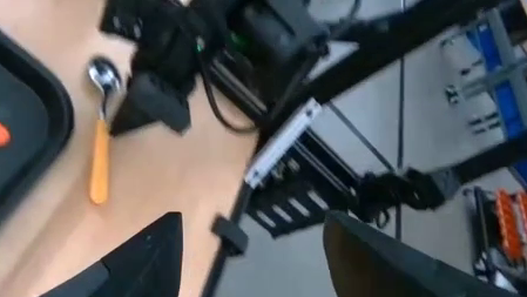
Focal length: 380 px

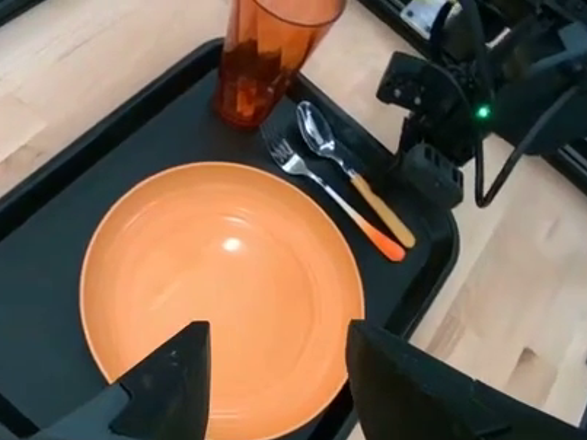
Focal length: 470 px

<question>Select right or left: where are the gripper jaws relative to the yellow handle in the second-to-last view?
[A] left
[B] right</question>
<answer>[B] right</answer>
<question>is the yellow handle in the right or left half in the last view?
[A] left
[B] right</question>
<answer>[B] right</answer>
